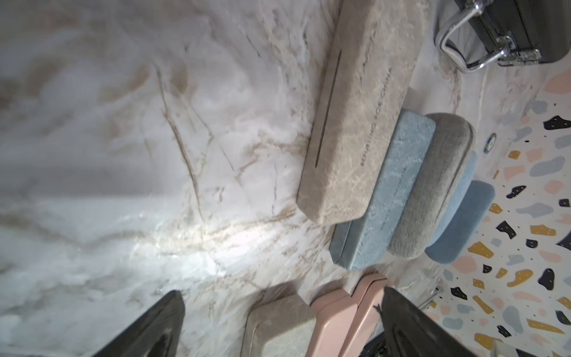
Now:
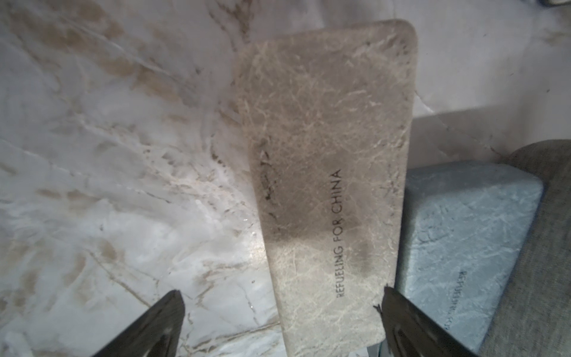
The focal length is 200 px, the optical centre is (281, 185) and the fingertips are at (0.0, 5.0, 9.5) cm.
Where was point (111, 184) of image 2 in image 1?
[221, 7]
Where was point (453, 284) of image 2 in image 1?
[400, 176]
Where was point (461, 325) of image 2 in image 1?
[394, 209]
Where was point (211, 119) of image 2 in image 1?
[314, 4]
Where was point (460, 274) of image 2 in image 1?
[403, 169]
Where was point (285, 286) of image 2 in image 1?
[345, 142]
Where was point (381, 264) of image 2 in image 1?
[383, 147]
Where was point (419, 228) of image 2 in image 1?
[401, 129]
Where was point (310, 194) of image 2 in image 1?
[378, 76]
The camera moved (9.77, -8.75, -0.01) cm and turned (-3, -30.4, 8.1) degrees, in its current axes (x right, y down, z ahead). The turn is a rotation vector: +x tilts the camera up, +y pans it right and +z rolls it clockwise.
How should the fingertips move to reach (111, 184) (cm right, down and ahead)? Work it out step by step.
In image 1: (221, 7)
Lens distortion: small
Corrected for the turn = (221, 7) rotated by (3, 30.4, -8.1) degrees = (304, -1)
Shift in x = 304 − 111 = 193 px
Pixels from centre = 304 − 281 = 23 px
Depth = (focal length × move right − pixels from centre × move ahead) ÷ shift = (200 × 9.77 − 23 × (-0.01)) ÷ 193 = (1954 − (-0.23)) ÷ 193 = 1954.23 ÷ 193 = 10.1 cm
Right of the camera = (x − centre x) × depth ÷ focal length = (111 − 281) × 10.1 ÷ 200 = -8.6 cm
Down from the camera = (y − centre y) × depth ÷ focal length = (184 − 185) × 10.1 ÷ 200 = -0.1 cm
Offset = (right, down, depth) − fingertips = (-8.6, -0.1, 10.1) − (0.0, 5.0, 9.5) = (-8.6, -5.1, 0.6) cm
Between the fingers? no
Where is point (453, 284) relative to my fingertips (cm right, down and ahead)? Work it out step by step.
In image 1: (400, 176)
Lens distortion: small
Corrected for the turn = (400, 176) rotated by (3, 30.4, -8.1) degrees = (639, 112)
Shift in x = 639 − 453 = 186 px
Pixels from centre = 639 − 281 = 358 px
Depth = (focal length × move right − pixels from centre × move ahead) ÷ shift = (200 × 9.77 − 358 × (-0.01)) ÷ 186 = (1954 − (-3.58)) ÷ 186 = 1957.58 ÷ 186 = 10.5 cm
Right of the camera ≈ 9.0 cm
Down from the camera ≈ 4.8 cm
Offset = (right, down, depth) − fingertips = (9.0, 4.8, 10.5) − (0.0, 5.0, 9.5) = (9.0, -0.2, 1.0) cm
Between the fingers? no
